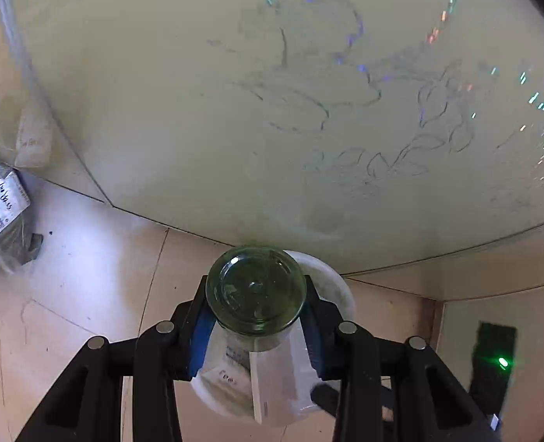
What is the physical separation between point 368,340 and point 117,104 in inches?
7.61

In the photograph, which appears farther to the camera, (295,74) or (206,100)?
(206,100)

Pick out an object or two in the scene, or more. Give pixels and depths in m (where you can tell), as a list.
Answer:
- yellow-green panel (256, 107): 0.117 m
- clear plastic tray (296, 368)
- round white bin (338, 282): 0.197 m
- green glass bottle (255, 291)

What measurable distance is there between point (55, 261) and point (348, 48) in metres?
0.385

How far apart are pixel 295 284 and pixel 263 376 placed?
10.2 cm

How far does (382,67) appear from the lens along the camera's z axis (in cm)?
7.8

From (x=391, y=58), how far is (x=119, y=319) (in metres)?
0.354

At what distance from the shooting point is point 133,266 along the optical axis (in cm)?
26.7

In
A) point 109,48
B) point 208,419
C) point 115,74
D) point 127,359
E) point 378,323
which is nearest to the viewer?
point 127,359

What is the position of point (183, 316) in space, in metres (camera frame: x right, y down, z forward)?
(-0.033, 0.037, 0.082)

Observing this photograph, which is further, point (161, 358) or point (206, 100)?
point (206, 100)

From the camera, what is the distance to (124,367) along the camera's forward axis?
0.183ft

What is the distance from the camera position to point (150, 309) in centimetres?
26.0

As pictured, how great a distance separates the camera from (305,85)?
0.099 metres

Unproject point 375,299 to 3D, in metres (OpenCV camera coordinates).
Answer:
(0.168, 0.124, 0.345)

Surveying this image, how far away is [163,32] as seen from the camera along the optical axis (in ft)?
0.253

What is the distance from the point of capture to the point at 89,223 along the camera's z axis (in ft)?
0.847

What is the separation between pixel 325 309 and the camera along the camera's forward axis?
8.8 centimetres
